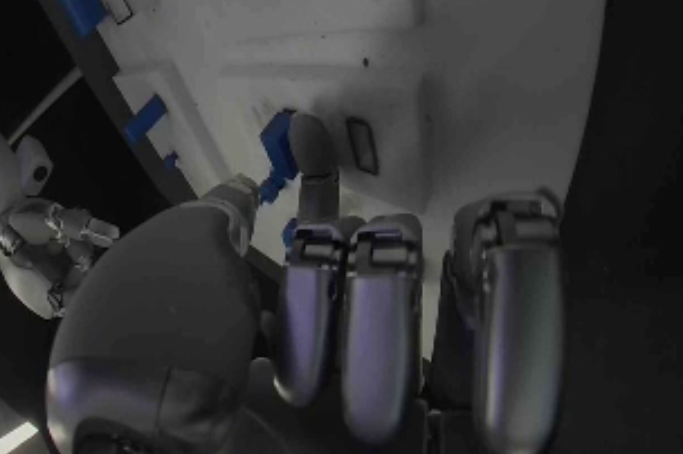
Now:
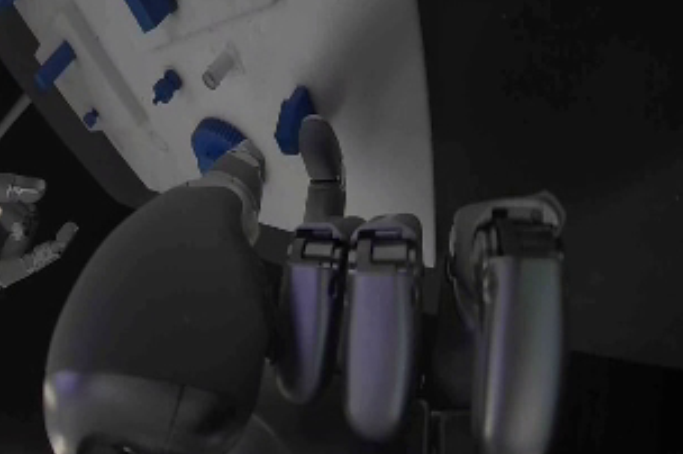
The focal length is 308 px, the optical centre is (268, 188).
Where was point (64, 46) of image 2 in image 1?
[155, 99]
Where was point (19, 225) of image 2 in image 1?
[86, 259]
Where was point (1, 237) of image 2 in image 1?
[65, 264]
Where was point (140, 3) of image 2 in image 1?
[282, 156]
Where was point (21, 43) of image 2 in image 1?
[93, 51]
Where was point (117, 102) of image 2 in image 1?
[207, 165]
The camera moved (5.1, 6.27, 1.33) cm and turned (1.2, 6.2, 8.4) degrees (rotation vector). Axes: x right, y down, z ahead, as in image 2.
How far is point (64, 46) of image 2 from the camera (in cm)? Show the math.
In image 1: (155, 99)
Lens distortion: too large to triangulate
Depth ≈ 22.6 cm
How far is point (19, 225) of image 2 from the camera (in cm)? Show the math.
In image 1: (86, 259)
Lens distortion: too large to triangulate
Depth ≈ 26.7 cm
